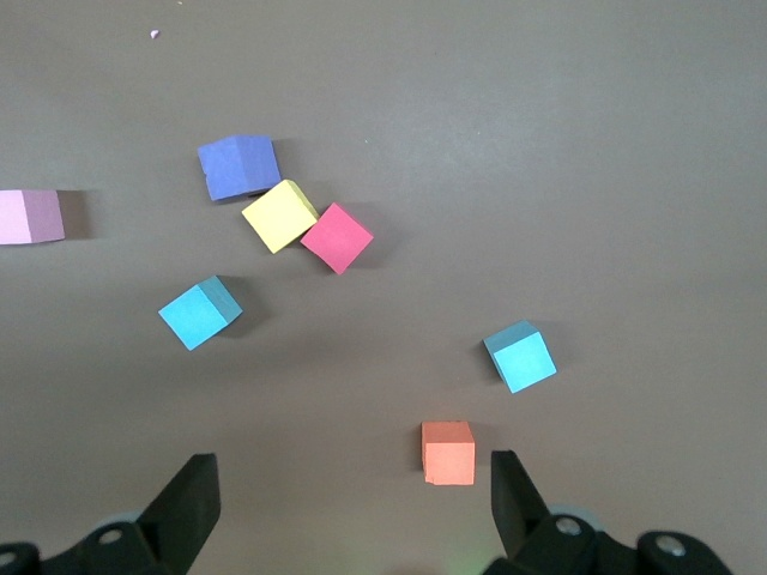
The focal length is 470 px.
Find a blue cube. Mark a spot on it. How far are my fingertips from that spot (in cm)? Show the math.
Where the fingertips would meet: pixel (355, 458), depth: about 16.4 cm
Blue cube: pixel (237, 162), depth: about 49.6 cm
Ahead = object depth - fingertip depth = 49.6 - 16.4 = 33.2 cm
Right of the fingertips: about -14.8 cm
Down from the fingertips: about -19.6 cm
Straight-line distance = sqrt(ahead^2 + right^2 + down^2) = sqrt(33.2^2 + (-14.8)^2 + (-19.6)^2) = 41.3 cm
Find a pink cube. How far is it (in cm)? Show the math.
Position in the image: (30, 212)
Opposite edges: (32, 191), (32, 242)
Apparent size = 242 - 191 = 51 px
Actual size: about 5.9 cm
Depth = focal length * actual size / apparent size = 470 * 5.9 / 51 = 54.4 cm
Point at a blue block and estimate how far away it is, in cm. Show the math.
Position in the image: (204, 310)
Opposite edges: (174, 332), (228, 292)
Apparent size = sqrt((228 - 174)^2 + (332 - 292)^2) = 67 px
Actual size: about 7.7 cm
Depth = focal length * actual size / apparent size = 470 * 7.7 / 67 = 54.0 cm
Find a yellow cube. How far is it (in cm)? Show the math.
Position in the image: (281, 215)
Opposite edges: (258, 232), (305, 197)
Apparent size = sqrt((305 - 258)^2 + (232 - 197)^2) = 59 px
Actual size: about 6.6 cm
Depth = focal length * actual size / apparent size = 470 * 6.6 / 59 = 52.6 cm
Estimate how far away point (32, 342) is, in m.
0.59
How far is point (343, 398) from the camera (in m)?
0.62
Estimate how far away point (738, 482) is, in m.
0.66
